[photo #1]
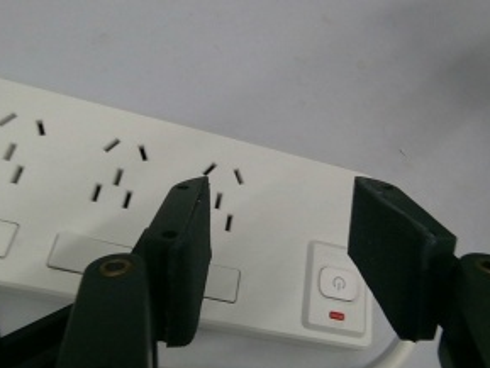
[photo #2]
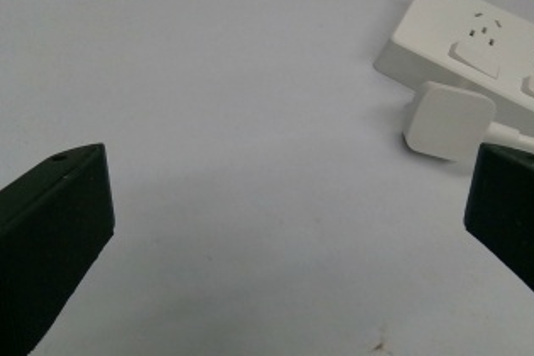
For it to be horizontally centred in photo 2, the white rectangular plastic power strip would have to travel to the left.
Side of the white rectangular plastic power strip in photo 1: left.
